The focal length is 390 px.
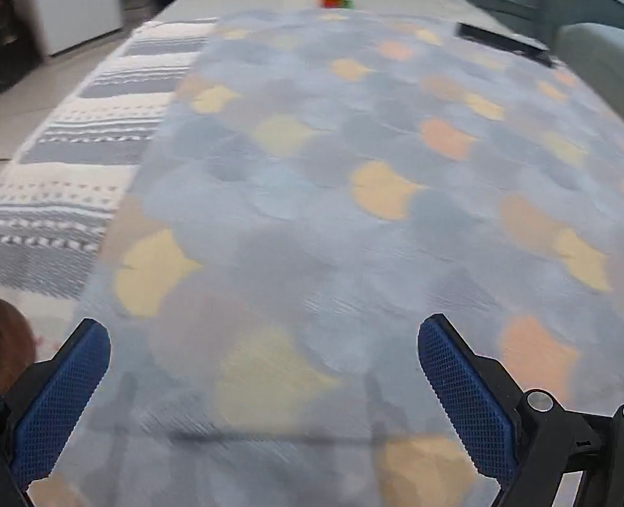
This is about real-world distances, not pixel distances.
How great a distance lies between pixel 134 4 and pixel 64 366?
2366 millimetres

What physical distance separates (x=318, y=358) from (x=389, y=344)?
0.034 meters

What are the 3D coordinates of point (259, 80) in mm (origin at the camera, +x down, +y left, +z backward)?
(-167, 48, -344)

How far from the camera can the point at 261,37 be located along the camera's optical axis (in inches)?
16.87

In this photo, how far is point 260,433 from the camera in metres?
0.144

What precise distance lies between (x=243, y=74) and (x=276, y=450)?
0.342 meters

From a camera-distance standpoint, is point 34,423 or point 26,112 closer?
point 34,423

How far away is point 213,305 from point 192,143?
0.484ft

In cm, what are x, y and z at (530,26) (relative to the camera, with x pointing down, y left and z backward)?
(-78.4, -83.6, -105.9)

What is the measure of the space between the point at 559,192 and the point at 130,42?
0.564 meters

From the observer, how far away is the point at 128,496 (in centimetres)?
11.9

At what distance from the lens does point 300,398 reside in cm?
15.5

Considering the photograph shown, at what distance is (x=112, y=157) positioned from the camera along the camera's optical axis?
264mm

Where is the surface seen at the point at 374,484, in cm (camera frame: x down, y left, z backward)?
(9.2, -2.7, -13.2)

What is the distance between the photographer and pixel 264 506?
0.124m

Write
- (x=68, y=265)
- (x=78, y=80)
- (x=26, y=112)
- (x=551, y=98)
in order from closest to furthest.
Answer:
1. (x=68, y=265)
2. (x=551, y=98)
3. (x=26, y=112)
4. (x=78, y=80)

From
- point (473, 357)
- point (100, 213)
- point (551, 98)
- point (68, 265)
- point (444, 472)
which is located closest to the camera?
point (473, 357)

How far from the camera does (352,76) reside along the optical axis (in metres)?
0.359

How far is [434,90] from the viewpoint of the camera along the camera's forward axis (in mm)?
352

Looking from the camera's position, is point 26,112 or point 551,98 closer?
point 551,98

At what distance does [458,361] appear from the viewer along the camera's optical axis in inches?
3.66

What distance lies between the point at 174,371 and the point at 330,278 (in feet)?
0.293

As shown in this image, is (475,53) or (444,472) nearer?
(444,472)
